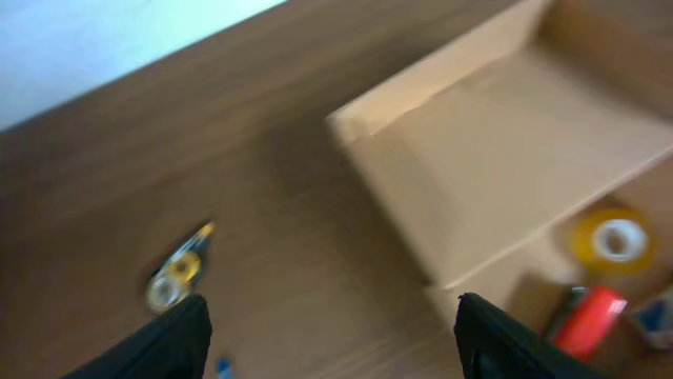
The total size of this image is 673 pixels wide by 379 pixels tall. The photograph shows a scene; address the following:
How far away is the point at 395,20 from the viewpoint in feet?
1.256

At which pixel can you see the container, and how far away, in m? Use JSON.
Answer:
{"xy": [474, 180], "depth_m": 0.240}

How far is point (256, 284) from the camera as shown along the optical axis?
33.3 centimetres

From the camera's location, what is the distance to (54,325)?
349mm

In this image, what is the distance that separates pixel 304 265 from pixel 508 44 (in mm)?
261

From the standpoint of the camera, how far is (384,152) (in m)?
0.262

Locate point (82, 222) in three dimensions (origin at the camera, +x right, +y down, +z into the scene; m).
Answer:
(-0.281, 0.036, 0.373)

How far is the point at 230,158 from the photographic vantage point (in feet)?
1.210

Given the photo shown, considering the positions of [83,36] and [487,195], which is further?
[83,36]

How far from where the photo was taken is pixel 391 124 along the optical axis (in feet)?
0.893

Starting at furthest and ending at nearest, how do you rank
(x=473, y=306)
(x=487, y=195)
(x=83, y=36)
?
(x=83, y=36), (x=487, y=195), (x=473, y=306)

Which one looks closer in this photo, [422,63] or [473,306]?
[473,306]

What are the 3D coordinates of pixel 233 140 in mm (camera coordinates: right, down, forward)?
(-113, -54, 373)

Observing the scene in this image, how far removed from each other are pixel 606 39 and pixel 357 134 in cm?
18.7

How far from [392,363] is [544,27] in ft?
1.014

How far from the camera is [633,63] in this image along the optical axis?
23.1 cm

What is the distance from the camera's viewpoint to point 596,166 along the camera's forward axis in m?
0.227

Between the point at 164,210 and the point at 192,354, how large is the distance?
12.50 inches
